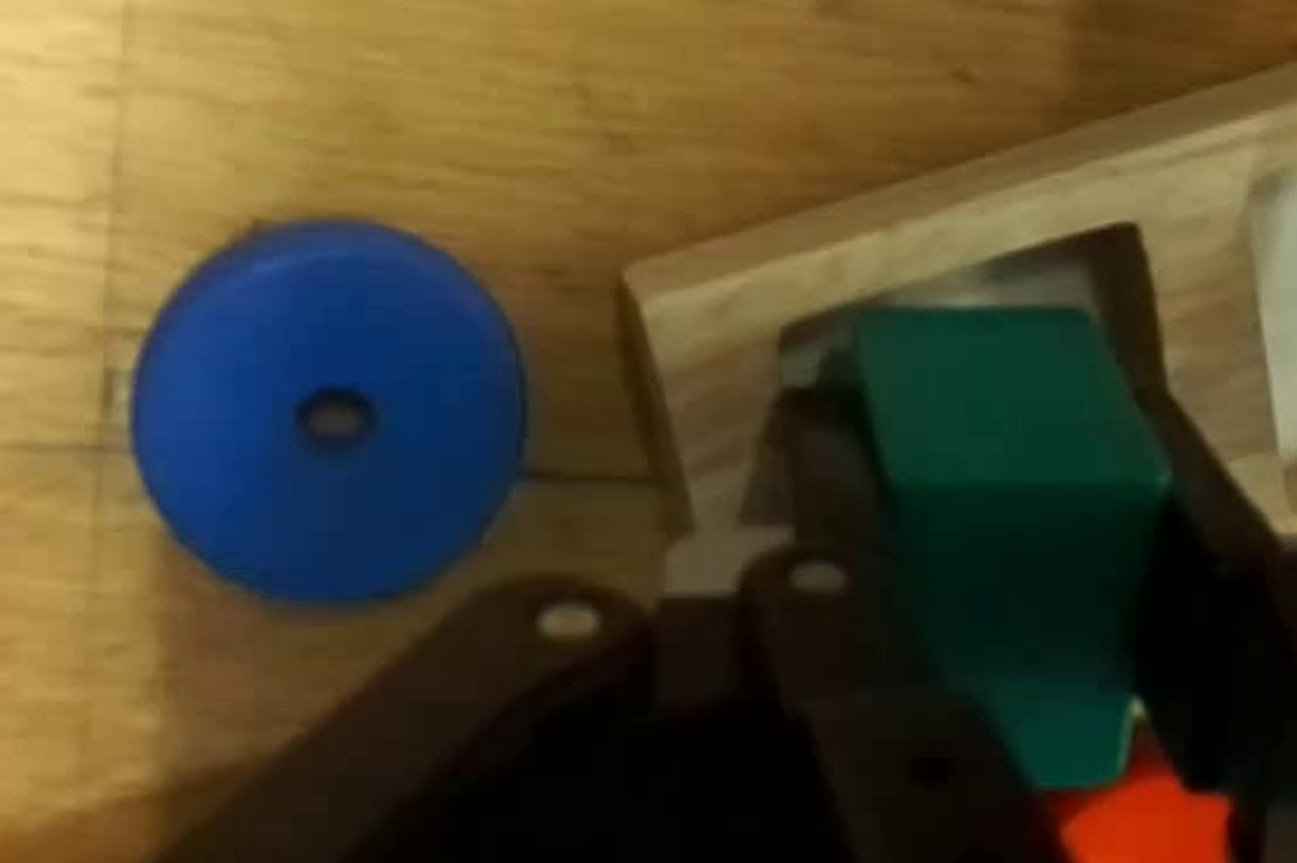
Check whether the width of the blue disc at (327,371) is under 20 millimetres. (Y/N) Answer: N
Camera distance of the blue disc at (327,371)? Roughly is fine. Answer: about 16 centimetres
